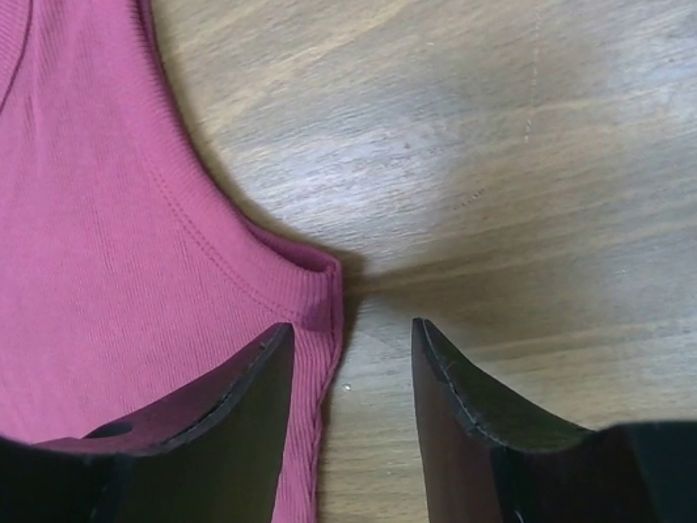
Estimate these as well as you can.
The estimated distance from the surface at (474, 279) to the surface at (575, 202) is 3.6 centimeters.
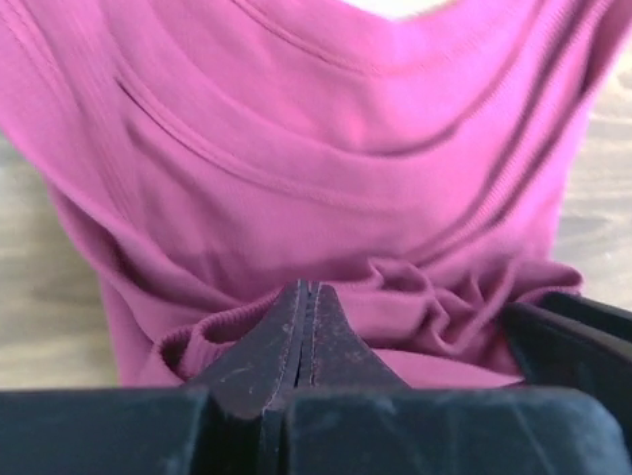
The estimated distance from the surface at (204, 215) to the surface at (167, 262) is 1.9 centimeters.
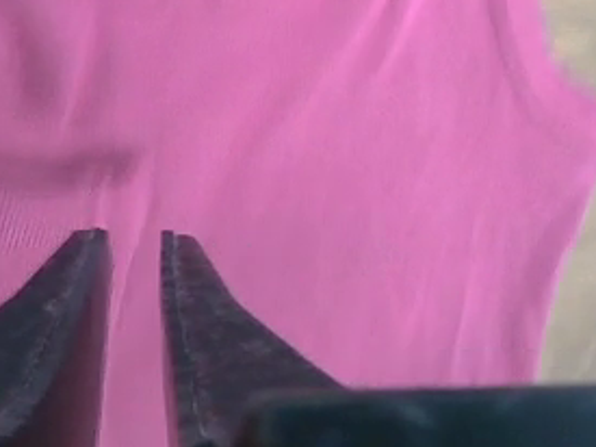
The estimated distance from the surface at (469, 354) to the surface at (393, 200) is 8.4 centimeters.
